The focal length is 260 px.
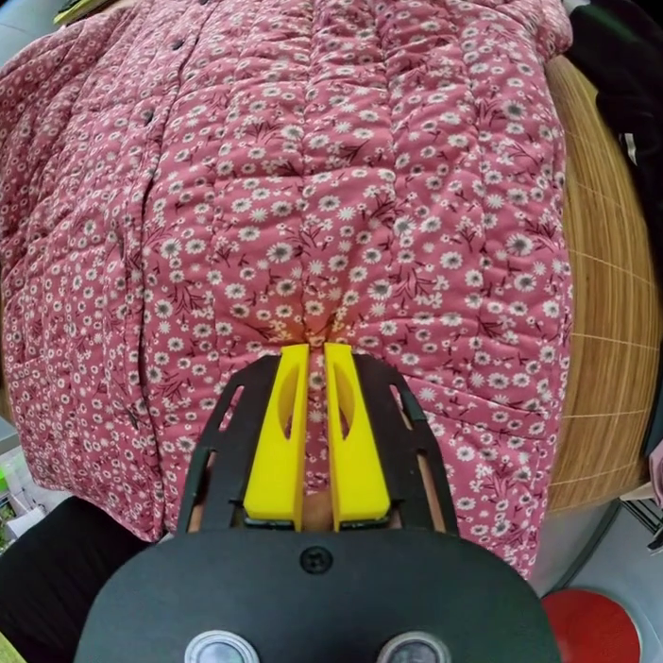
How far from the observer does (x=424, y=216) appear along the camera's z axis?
0.131 metres

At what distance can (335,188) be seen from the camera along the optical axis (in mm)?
132

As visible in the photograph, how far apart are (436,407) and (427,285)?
0.069 metres

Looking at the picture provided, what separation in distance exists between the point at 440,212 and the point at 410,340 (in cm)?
7.1

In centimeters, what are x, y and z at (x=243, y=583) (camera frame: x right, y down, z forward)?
(-1.7, 4.8, 3.4)

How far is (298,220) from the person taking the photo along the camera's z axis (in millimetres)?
132

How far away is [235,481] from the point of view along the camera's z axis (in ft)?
0.197

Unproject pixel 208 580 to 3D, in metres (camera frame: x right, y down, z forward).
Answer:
(-0.025, 0.049, 0.033)

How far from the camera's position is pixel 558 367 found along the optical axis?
0.384 feet

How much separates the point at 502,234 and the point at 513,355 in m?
0.064

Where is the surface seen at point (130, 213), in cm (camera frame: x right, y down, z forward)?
(-12.9, -8.1, 13.3)

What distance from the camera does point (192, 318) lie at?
14.3 cm

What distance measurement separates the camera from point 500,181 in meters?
0.110

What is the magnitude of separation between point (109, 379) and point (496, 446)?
0.268 m

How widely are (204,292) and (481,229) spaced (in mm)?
156

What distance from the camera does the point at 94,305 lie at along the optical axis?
150 millimetres

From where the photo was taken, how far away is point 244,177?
13.4 centimetres

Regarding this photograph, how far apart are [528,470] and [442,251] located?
5.65 inches
